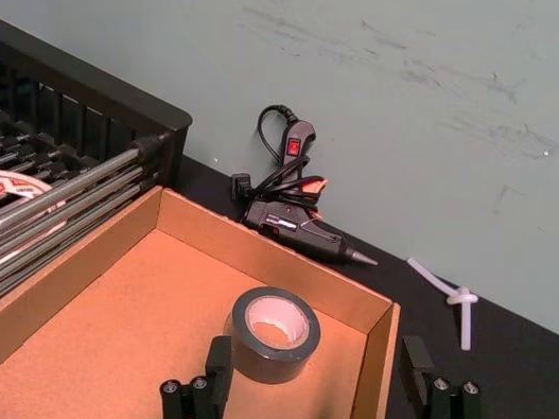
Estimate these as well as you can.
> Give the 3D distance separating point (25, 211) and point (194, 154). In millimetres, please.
Around 239 millimetres.
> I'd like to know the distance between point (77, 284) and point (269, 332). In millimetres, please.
Around 127 millimetres.
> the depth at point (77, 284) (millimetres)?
Around 264 millimetres.
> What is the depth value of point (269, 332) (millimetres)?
Around 289 millimetres.
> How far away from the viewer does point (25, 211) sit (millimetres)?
Around 210 millimetres.
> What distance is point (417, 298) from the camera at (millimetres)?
Around 367 millimetres.
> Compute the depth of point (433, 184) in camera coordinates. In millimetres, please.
Around 359 millimetres.
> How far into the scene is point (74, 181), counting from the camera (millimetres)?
Around 239 millimetres.
